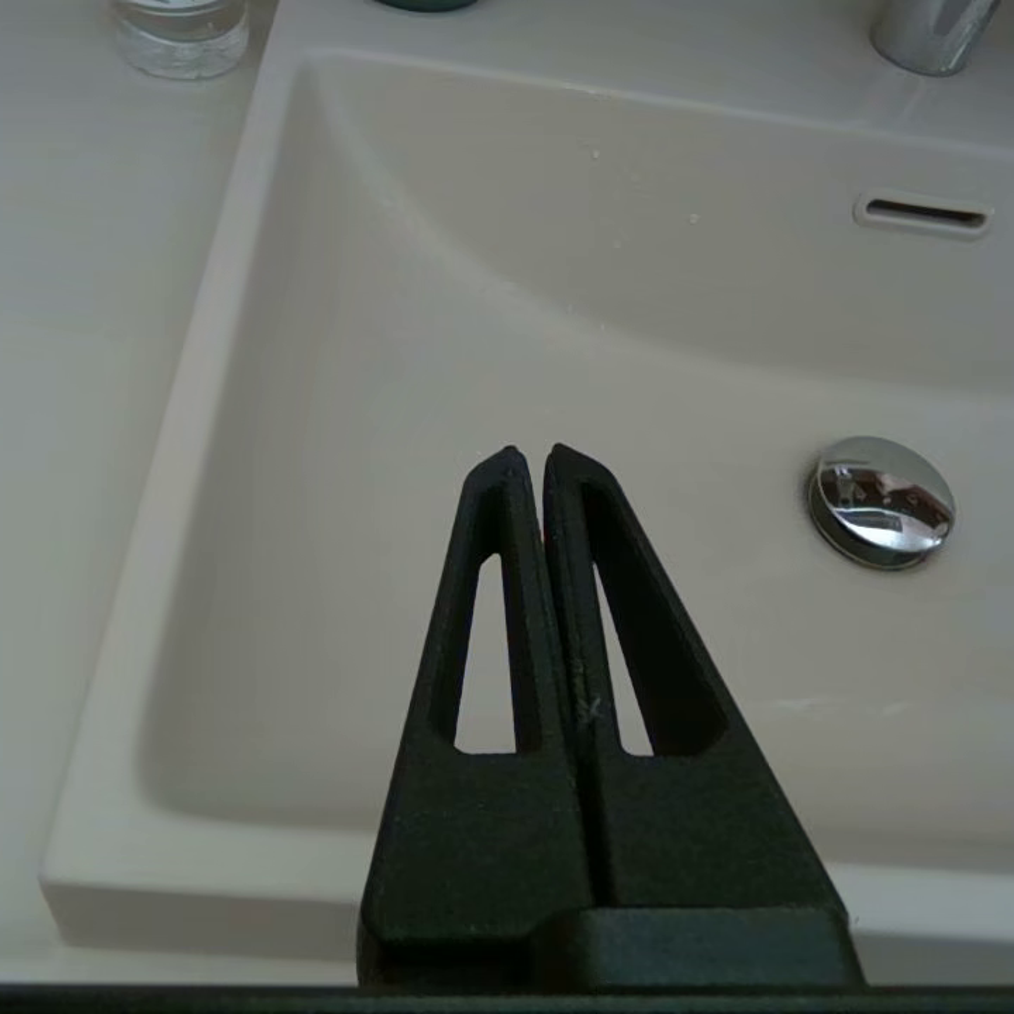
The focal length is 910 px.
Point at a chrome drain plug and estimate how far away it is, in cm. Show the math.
Position in the image: (876, 490)
Endpoints: (813, 471), (946, 537)
Apparent span = √((946 - 813)² + (537 - 471)²) = 148 px
True span ≈ 6.9 cm
Depth = focal length · true span / apparent span = 910 · 6.9 / 148 = 42.4 cm
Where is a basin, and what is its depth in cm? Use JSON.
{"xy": [631, 237], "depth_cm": 44.4}
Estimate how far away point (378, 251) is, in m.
0.43
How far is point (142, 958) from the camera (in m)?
0.24
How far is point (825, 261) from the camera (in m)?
0.45
